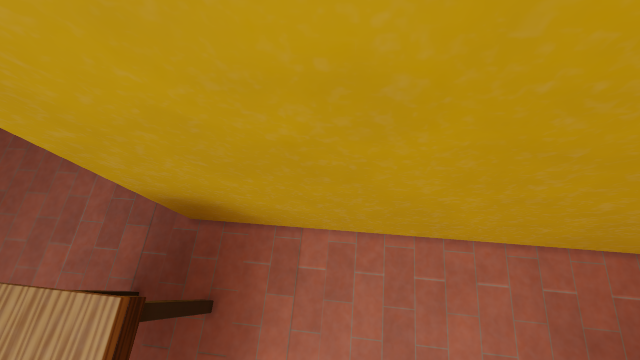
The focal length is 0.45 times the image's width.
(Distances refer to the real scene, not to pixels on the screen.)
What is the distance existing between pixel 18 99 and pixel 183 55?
1.760ft

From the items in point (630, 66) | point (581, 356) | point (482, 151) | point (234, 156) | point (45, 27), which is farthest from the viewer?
point (581, 356)

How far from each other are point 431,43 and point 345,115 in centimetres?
24.3

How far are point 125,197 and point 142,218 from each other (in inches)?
8.67

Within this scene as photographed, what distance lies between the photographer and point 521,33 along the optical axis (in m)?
0.42

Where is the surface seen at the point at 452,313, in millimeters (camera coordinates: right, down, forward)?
(722, 727, 1637)

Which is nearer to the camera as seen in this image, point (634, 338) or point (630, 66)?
point (630, 66)

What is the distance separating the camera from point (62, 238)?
6.614ft

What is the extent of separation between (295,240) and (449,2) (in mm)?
1622

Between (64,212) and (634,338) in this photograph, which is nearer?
(634,338)

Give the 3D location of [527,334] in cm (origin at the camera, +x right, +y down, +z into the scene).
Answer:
(108.4, 80.7, 156.9)

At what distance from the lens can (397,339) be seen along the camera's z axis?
1617 mm

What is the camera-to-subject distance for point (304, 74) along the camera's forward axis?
549mm

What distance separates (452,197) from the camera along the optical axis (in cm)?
109.2

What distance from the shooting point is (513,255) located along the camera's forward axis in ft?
5.62

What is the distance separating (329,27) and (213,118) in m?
0.40

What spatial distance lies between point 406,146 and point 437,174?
21.1cm

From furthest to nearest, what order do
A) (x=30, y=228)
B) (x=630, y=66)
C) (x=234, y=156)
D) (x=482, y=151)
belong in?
(x=30, y=228) > (x=234, y=156) > (x=482, y=151) > (x=630, y=66)

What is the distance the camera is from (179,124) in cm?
77.5

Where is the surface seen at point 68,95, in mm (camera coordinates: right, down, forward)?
(-583, -196, 696)

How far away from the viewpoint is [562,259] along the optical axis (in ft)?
5.51

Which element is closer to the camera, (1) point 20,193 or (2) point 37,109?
(2) point 37,109

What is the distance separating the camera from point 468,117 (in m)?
0.62
